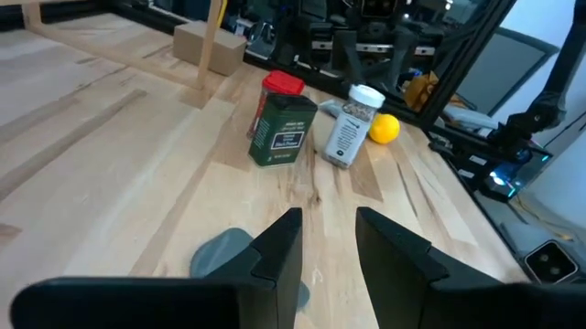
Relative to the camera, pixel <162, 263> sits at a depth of twenty-three centimetres.
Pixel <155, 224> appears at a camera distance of twenty-five centimetres.
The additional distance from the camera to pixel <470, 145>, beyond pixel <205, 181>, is forty-two centimetres.
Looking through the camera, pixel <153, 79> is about forty-five centimetres away.
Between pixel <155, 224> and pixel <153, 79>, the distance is twenty-eight centimetres.
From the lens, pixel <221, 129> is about forty centimetres away.
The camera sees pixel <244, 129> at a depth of forty-two centimetres.
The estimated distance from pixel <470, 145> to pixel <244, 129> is fifty-nine centimetres.
